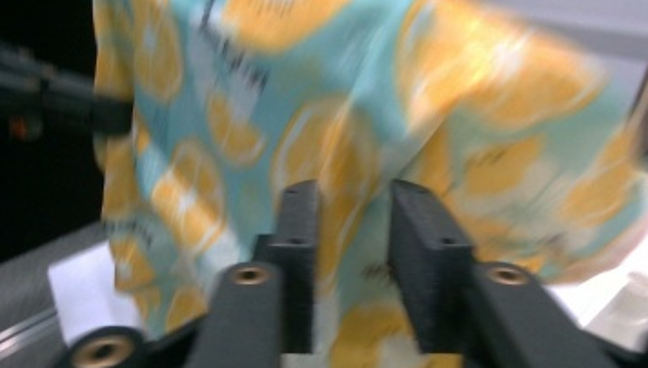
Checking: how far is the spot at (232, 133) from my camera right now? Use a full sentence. The depth at the spot at (232, 133) is 16.2 centimetres.
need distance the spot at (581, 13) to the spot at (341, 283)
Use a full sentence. The distance separating the spot at (581, 13) and the spot at (341, 283) is roughly 149.4 centimetres.
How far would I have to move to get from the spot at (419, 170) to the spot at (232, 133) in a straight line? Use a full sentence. The 3D distance between the spot at (419, 170) and the spot at (232, 133) comes to 8.9 centimetres.
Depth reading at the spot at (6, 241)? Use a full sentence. Along the camera's viewing axis, the spot at (6, 241) is 114.8 centimetres out.
